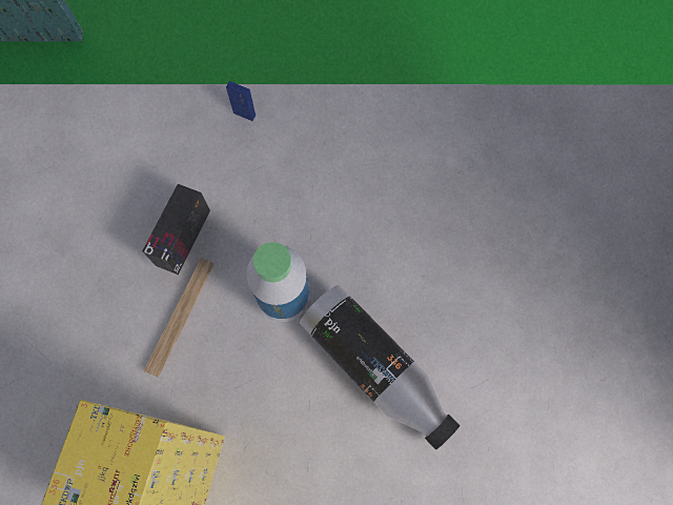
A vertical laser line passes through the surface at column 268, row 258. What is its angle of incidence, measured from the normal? 0 deg.
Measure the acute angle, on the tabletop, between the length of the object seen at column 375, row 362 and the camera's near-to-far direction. 44 deg.
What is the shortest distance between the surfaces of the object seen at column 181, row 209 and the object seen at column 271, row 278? 8 cm.
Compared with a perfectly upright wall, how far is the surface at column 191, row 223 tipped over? 1 deg.
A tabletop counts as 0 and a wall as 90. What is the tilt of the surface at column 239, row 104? 90 deg.
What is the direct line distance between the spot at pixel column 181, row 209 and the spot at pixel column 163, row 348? 13 cm.
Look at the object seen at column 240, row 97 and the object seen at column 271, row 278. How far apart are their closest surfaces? 17 cm.
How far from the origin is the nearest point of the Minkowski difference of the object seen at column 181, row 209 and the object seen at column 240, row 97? 11 cm.
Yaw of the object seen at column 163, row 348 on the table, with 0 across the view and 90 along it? 68 deg.
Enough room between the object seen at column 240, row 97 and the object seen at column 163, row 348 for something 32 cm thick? No.
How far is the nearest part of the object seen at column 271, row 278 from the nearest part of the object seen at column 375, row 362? 1 cm.
